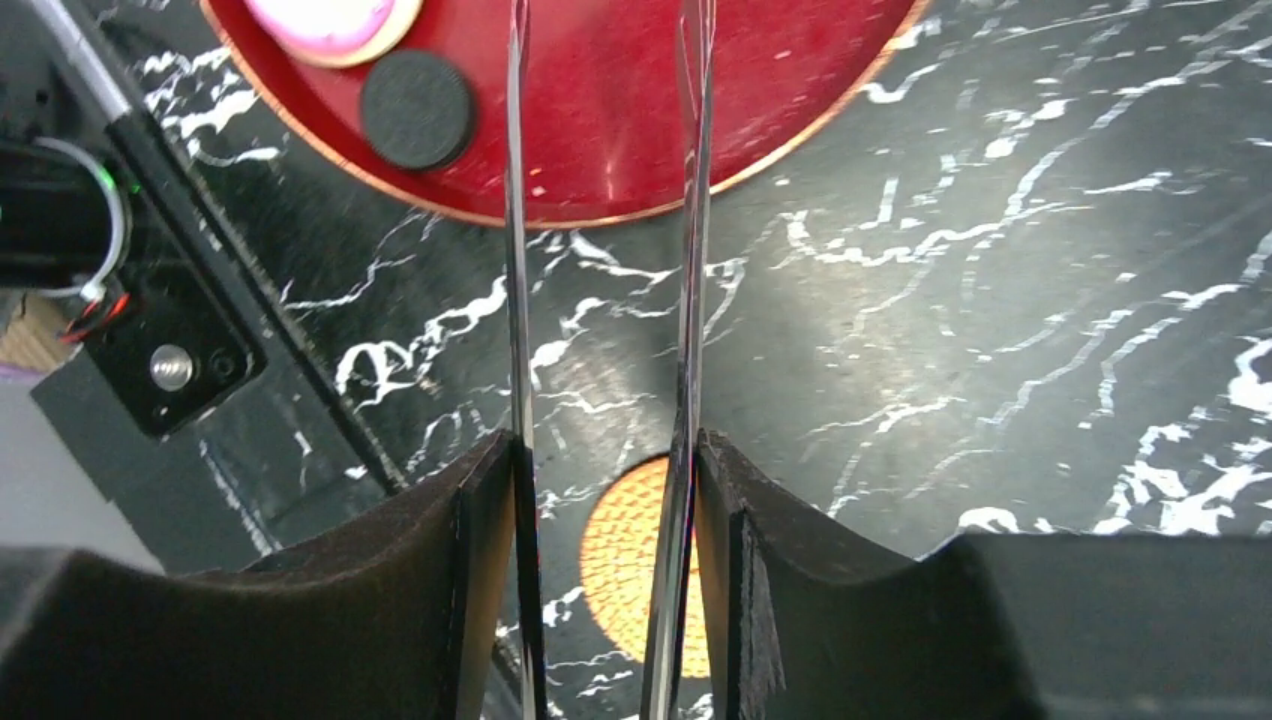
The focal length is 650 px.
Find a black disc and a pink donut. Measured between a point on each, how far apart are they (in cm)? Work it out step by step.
Black disc: pixel (417, 98), depth ≈ 25.1 cm
Pink donut: pixel (333, 33), depth ≈ 24.0 cm
Offset in the image plane ≈ 3.5 cm
Depth offset = 25.1 − 24.0 = 1.1 cm
Straight-line distance = √(offset in the image plane² + depth offset²) = √(3.5² + 1.1²) = 3.7 cm
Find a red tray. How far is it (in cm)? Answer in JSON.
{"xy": [801, 48], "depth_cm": 24.4}
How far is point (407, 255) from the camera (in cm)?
27.7
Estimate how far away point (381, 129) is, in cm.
25.4
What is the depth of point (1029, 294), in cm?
25.0
